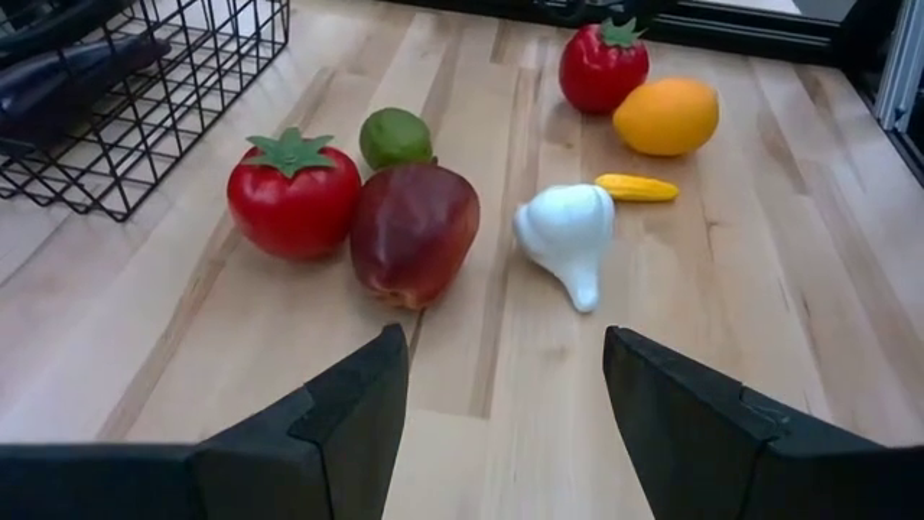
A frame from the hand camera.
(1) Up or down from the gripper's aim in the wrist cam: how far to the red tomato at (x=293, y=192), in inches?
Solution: Up 0.4 inches
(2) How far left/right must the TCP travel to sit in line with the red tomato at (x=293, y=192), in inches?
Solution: Left 3.8 inches
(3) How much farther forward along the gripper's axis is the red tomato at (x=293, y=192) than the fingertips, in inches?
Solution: 5.3 inches
